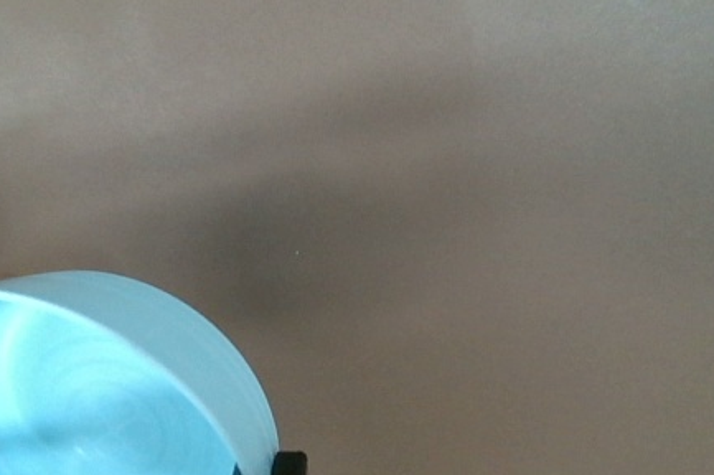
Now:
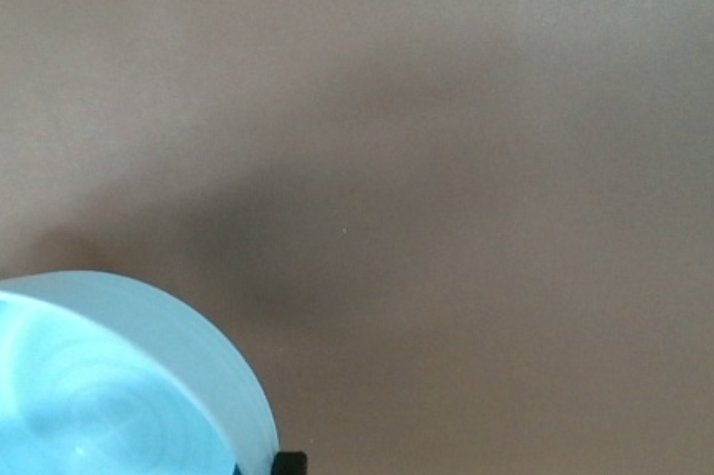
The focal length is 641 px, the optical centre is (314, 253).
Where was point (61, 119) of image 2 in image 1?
[31, 118]
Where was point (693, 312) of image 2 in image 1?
[625, 363]
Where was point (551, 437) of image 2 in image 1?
[483, 471]
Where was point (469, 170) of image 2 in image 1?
[420, 206]
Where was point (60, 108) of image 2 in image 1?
[30, 106]
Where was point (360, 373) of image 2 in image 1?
[303, 392]
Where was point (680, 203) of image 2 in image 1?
[619, 257]
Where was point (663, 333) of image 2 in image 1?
[596, 381]
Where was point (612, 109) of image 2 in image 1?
[560, 160]
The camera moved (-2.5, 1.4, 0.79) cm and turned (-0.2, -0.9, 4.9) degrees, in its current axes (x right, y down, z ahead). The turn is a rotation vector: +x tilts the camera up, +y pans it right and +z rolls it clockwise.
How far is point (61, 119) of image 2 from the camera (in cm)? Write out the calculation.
Same point in image 1: (31, 118)
Lens distortion: small
Without the rotation = (31, 118) rotated by (0.2, 0.9, -4.9) degrees = (32, 141)
Disparity in x = 32 - 61 = -29 px
Pixels from centre = 32 - 314 = -282 px
Depth = (focal length * move right - pixels from centre * move ahead) / disparity = (641 * (-2.5) - (-282) * 0.79) / (-29) = (-1602.5 - (-222.78)) / (-29) = -1379.72 / (-29) = 47.6 cm
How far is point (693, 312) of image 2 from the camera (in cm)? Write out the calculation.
Same point in image 1: (625, 363)
Lens distortion: small
Without the rotation = (625, 363) rotated by (0.2, 0.9, -4.9) degrees = (646, 334)
Disparity in x = 646 - 693 = -47 px
Pixels from centre = 646 - 314 = 332 px
Depth = (focal length * move right - pixels from centre * move ahead) / disparity = (641 * (-2.5) - 332 * 0.79) / (-47) = (-1602.5 - 262.28) / (-47) = -1864.78 / (-47) = 39.7 cm
